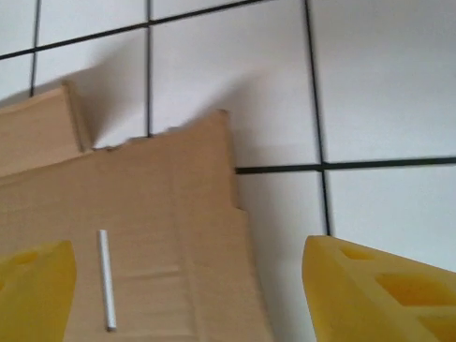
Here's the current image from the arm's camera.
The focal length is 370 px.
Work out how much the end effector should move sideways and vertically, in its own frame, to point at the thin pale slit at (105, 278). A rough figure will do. 2 inches to the left, then 4 inches down
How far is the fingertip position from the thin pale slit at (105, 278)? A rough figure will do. 6 inches
